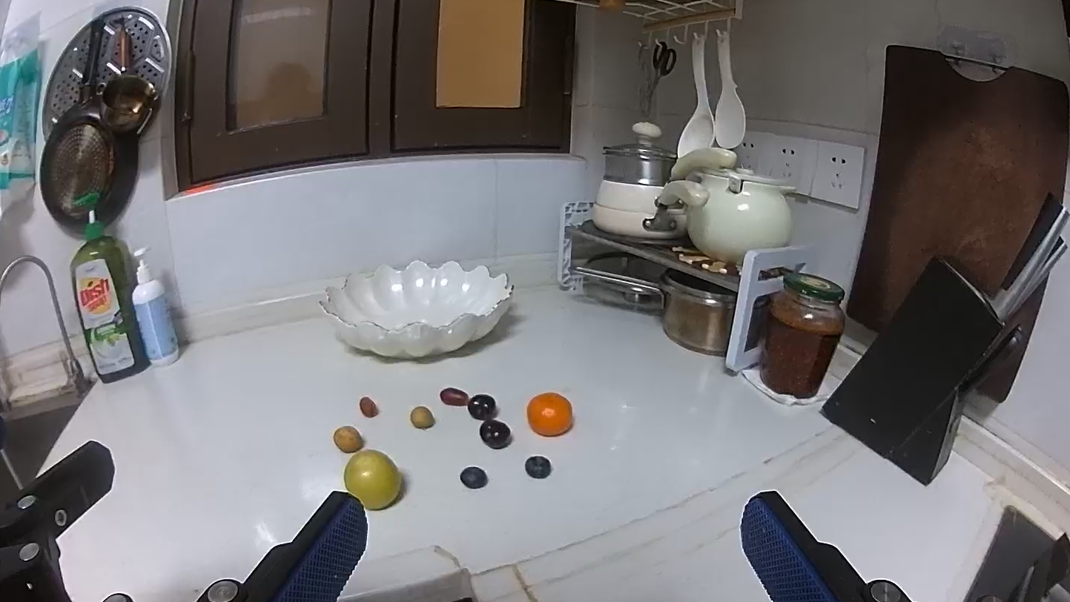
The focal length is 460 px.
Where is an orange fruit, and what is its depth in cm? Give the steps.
Pixel: (549, 411)
Edge pixels: (526, 414), (572, 414)
Size in pixels = 572 - 526 = 46 px
Actual size ≈ 4.5 cm
Depth = focal length * actual size / size in pixels = 460 * 4.5 / 46 = 45.0 cm
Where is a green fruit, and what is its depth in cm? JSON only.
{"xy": [372, 478], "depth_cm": 32.9}
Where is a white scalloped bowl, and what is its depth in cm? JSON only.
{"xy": [414, 311], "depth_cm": 71.1}
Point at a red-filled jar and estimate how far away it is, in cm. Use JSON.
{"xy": [805, 325], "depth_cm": 48.1}
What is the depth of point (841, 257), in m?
0.553
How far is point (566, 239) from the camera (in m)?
0.798
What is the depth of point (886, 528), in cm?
32.1
